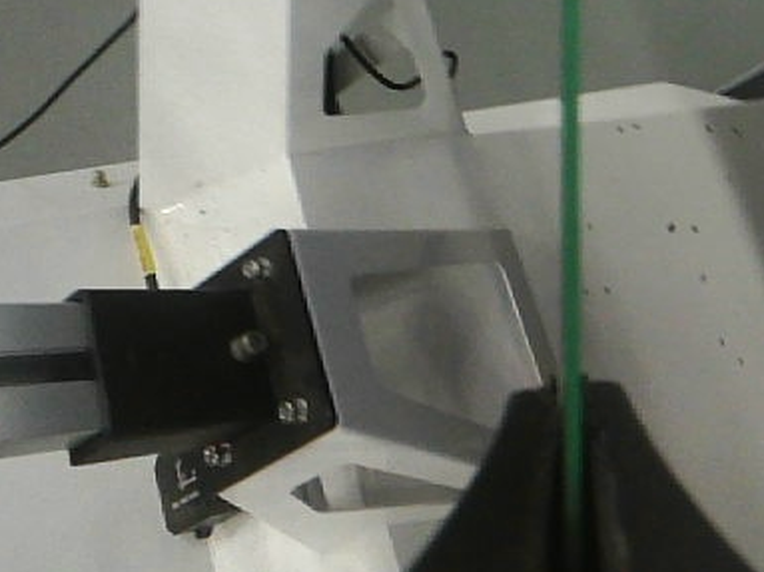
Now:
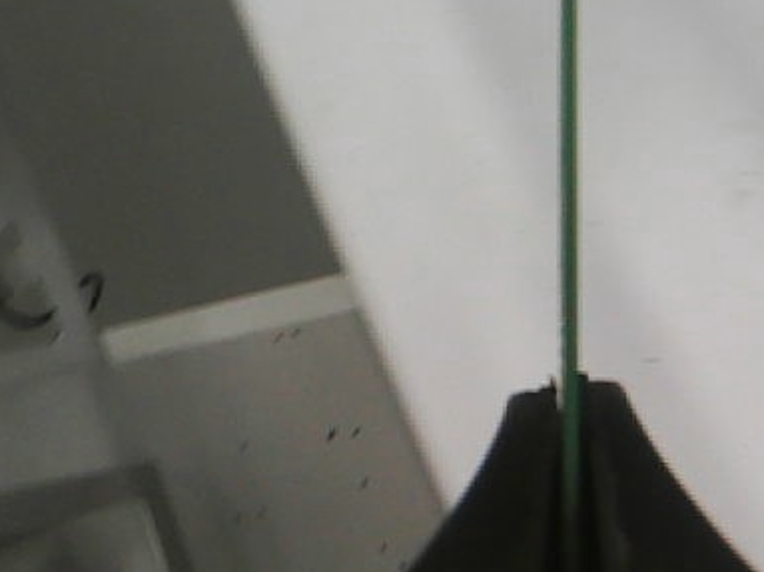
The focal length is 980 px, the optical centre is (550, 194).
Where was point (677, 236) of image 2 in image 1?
out of view
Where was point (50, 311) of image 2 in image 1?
[415, 80]
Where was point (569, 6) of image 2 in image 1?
out of view
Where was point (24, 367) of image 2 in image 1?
[395, 128]
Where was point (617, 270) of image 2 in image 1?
out of view
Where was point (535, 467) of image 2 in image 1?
on the gripper
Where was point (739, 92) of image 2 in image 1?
out of view
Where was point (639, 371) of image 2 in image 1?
out of view
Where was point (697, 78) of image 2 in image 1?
out of view
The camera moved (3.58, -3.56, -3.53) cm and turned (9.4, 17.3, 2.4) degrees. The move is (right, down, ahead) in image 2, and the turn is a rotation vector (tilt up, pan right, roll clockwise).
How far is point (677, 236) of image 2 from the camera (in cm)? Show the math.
In image 1: out of view, so can't triangulate
Estimated depth ≈ 25.8 cm
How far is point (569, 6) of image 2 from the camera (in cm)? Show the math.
In image 1: out of view, so can't triangulate
Estimated depth ≈ 27.9 cm
